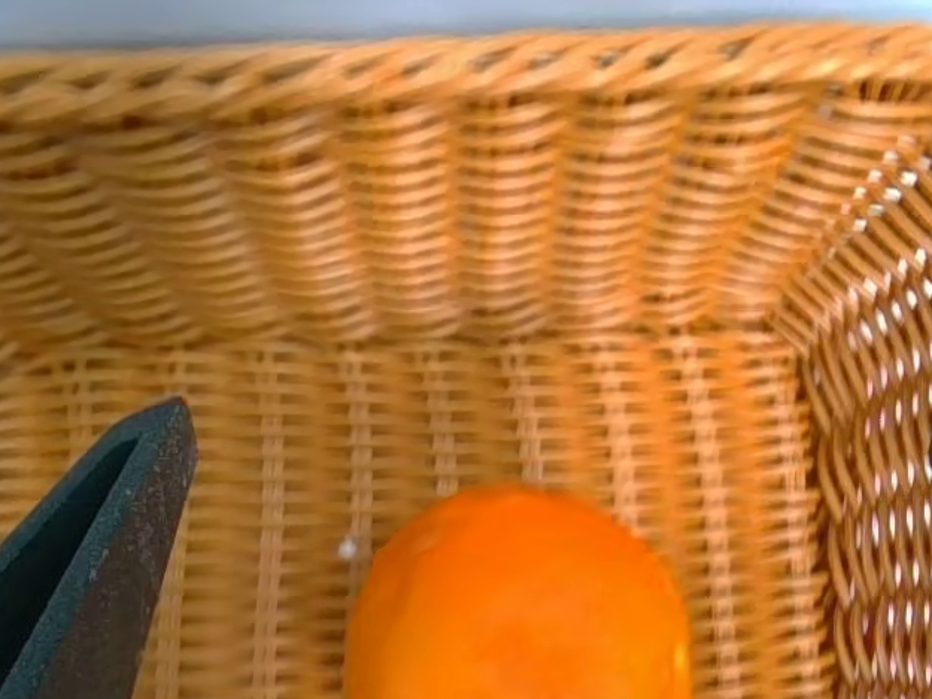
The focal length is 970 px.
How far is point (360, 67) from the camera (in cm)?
18.8
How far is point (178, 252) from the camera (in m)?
0.220
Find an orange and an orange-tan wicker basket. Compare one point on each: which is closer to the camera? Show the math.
Orange: pixel (518, 690), depth ~ 17.6 cm
Orange-tan wicker basket: pixel (618, 266), depth ~ 23.8 cm
Depths: 17.6 < 23.8
Closer to the camera: orange
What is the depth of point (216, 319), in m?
0.244
